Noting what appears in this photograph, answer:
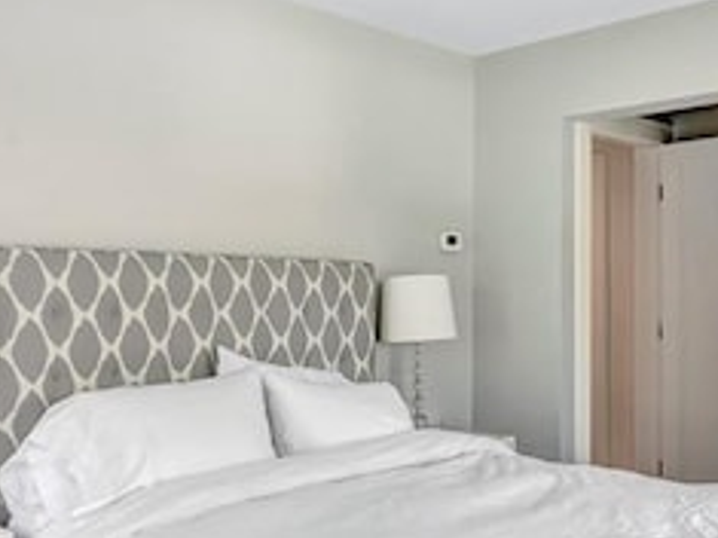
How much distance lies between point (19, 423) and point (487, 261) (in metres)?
2.58

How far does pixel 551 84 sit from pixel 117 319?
2431mm

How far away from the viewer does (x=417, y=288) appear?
4047 millimetres

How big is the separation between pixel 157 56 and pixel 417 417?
6.43 ft

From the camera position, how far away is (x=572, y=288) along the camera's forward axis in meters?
4.37

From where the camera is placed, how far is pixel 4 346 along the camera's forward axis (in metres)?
2.80

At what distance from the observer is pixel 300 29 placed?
3975 mm

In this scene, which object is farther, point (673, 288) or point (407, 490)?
point (673, 288)

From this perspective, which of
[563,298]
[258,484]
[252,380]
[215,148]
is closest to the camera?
[258,484]

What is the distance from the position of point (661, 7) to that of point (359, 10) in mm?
1307

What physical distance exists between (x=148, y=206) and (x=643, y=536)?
211 centimetres

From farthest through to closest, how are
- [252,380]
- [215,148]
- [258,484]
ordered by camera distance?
[215,148]
[252,380]
[258,484]

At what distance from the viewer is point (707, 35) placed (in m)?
3.85

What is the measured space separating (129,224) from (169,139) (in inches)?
14.6

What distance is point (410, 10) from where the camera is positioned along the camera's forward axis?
13.3 feet

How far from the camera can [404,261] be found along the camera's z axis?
14.5ft

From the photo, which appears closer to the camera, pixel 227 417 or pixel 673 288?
pixel 227 417

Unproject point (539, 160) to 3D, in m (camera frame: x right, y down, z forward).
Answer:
(0.89, -0.53, 4.49)

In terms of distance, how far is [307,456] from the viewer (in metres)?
2.83

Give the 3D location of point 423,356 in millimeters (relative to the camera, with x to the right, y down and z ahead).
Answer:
(318, 425, 4479)

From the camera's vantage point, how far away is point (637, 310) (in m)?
5.16

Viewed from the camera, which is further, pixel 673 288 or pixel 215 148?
pixel 673 288

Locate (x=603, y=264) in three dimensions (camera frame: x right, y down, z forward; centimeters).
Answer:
(142, -2, 528)
